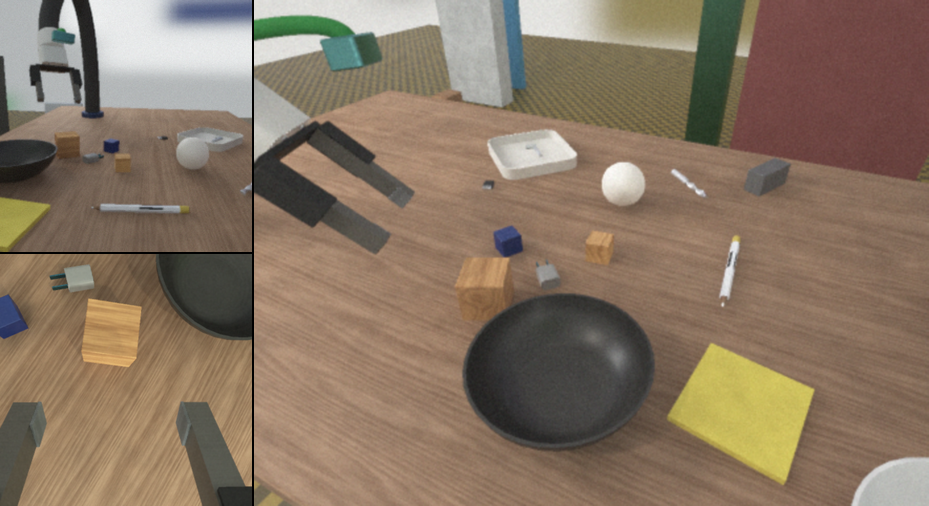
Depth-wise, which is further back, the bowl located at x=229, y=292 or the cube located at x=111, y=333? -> The bowl.
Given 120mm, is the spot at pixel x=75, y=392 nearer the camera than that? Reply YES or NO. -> NO.
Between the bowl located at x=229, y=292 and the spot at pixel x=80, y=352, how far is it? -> Approximately 195mm.
